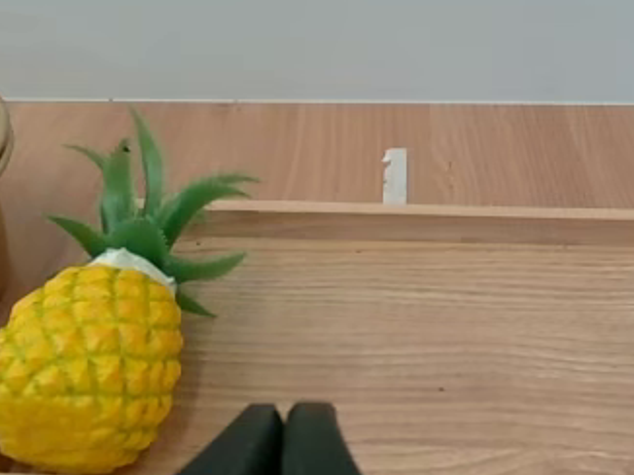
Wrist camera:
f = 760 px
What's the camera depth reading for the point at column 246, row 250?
Approx. 34.6 cm.
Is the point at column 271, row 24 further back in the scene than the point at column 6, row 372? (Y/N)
Y.
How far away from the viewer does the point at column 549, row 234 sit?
Approx. 33.3 cm.
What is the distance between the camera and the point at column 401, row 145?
Approx. 43.6 cm.
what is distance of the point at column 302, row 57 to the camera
Approx. 46.7 cm.
